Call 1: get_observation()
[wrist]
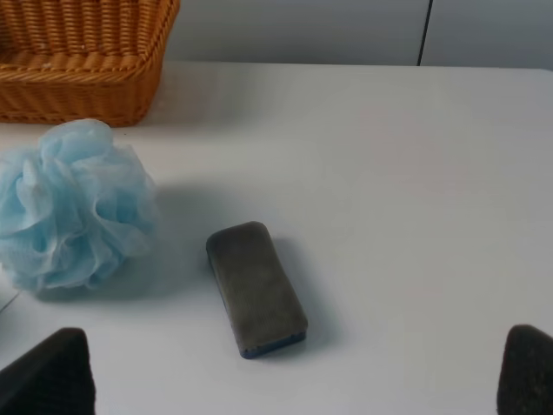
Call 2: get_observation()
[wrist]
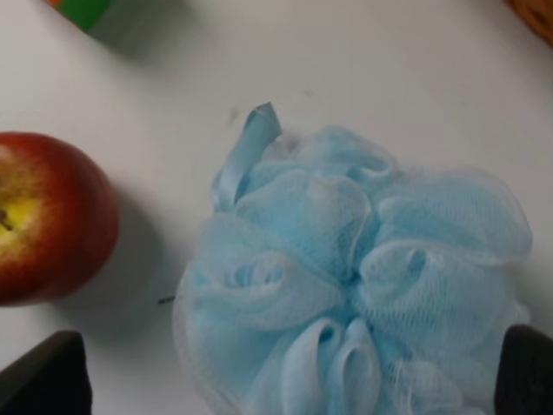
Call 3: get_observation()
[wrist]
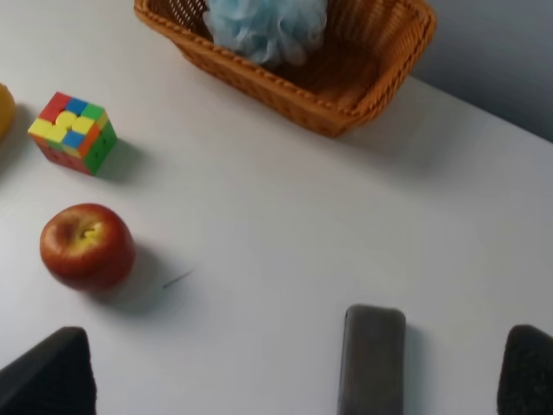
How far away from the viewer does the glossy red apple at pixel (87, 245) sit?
44.4cm

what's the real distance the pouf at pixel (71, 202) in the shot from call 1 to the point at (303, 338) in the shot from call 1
19.2cm

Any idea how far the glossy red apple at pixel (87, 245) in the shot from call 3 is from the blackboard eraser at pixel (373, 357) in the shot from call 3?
26.0cm

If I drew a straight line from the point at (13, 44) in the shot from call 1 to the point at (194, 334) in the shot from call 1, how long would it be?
47.1cm

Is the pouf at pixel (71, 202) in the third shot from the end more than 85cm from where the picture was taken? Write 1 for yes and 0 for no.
0

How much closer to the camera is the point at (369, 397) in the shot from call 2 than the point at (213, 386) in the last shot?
29.6cm

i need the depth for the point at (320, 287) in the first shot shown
42.2cm

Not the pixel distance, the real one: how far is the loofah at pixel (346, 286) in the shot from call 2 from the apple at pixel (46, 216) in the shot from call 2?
12.2cm

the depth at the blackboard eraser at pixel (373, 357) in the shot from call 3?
44.9cm

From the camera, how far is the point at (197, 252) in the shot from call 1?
44.8cm

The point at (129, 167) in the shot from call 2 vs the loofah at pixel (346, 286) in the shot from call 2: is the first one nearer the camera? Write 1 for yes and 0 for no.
0

